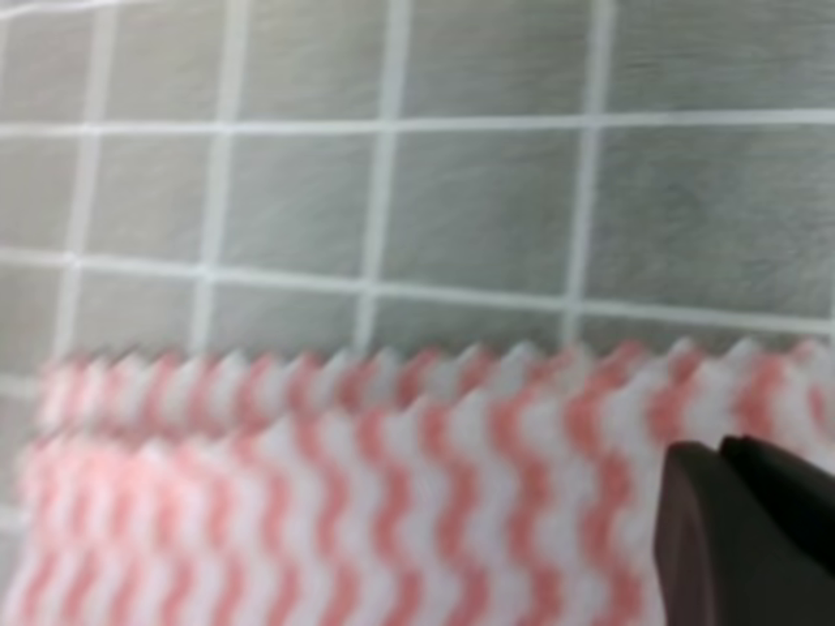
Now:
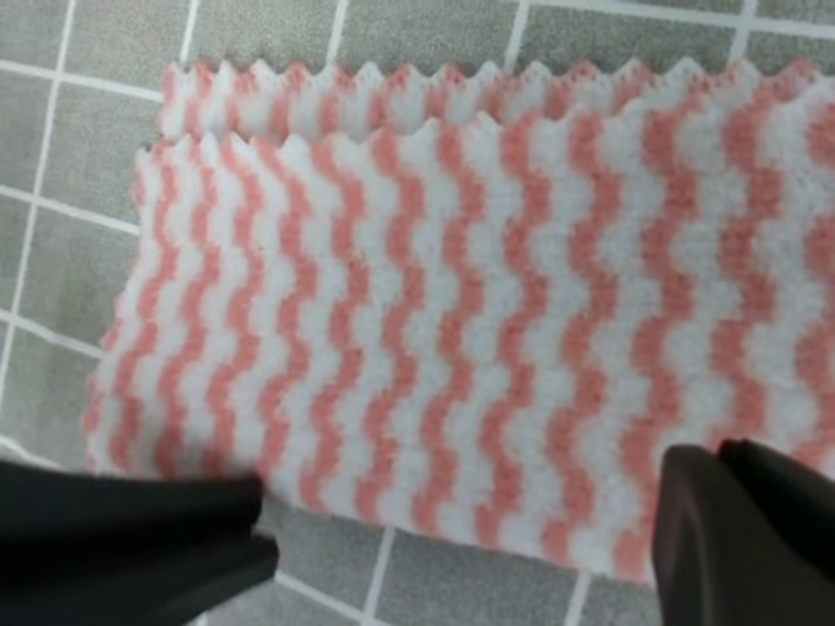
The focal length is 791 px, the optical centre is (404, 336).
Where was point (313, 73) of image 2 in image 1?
[183, 363]
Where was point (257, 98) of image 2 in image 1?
[129, 391]
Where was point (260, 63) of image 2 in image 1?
[133, 354]
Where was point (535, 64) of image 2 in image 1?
[386, 350]
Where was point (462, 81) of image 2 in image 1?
[319, 367]
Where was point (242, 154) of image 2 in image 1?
[112, 454]
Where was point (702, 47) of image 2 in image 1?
[538, 331]
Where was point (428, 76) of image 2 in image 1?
[287, 363]
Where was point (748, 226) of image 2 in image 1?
[603, 516]
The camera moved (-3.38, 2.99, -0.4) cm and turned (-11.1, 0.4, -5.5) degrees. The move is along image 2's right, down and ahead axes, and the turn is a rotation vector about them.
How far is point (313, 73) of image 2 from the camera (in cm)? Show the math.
In image 1: (183, 363)
Lens distortion: small
Without the rotation = (183, 363) rotated by (11.1, -0.4, 5.5) degrees = (180, 187)
Parallax in x = 180 - 313 = -133 px
Pixels from centre = 180 - 404 = -224 px
Depth = (focal length * move right - pixels from centre * move ahead) / parallax = (791 * (-3.38) - (-224) * (-0.4)) / (-133) = (-2673.58 - 89.6) / (-133) = -2763.18 / (-133) = 20.8 cm
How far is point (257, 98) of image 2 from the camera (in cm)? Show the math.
In image 1: (129, 391)
Lens distortion: small
Without the rotation = (129, 391) rotated by (11.1, -0.4, 5.5) degrees = (124, 210)
Parallax in x = 124 - 257 = -133 px
Pixels from centre = 124 - 404 = -280 px
Depth = (focal length * move right - pixels from centre * move ahead) / parallax = (791 * (-3.38) - (-280) * (-0.4)) / (-133) = (-2673.58 - 112) / (-133) = -2785.58 / (-133) = 20.9 cm
